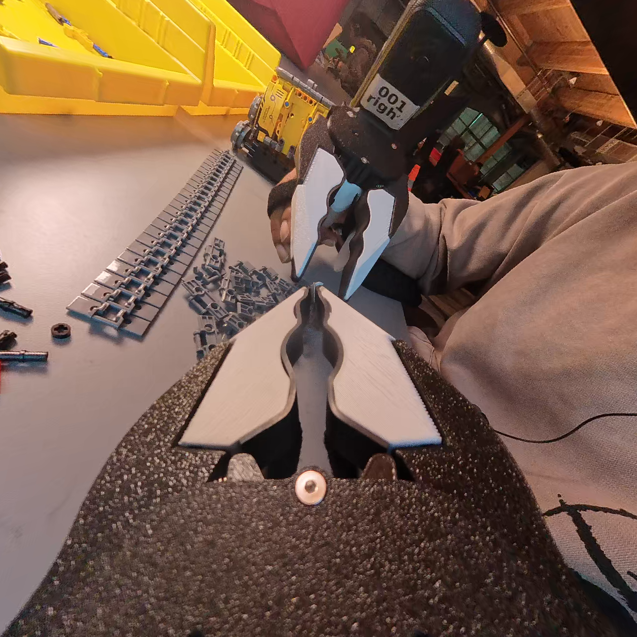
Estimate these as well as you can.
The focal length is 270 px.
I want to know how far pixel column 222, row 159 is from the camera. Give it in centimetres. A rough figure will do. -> 33
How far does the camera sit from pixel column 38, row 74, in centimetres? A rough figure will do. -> 18
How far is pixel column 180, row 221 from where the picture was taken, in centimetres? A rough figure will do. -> 23
